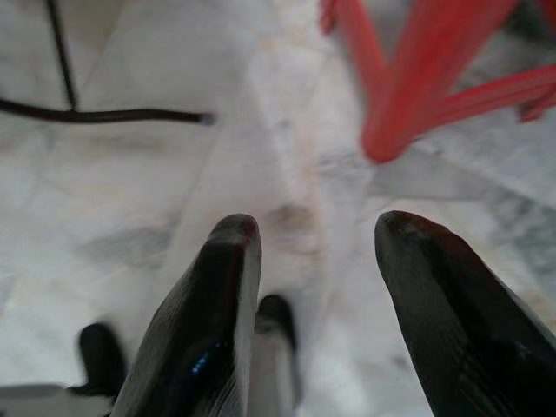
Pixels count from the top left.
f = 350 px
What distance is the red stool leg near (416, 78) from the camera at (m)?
Approximately 0.432 meters.
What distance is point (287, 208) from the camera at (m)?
Approximately 0.675 meters.
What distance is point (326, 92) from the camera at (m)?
Approximately 0.709 meters.
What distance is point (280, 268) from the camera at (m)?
Approximately 0.658 meters.
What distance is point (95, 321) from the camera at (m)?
Approximately 0.664 meters.
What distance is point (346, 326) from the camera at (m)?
Approximately 0.635 meters.
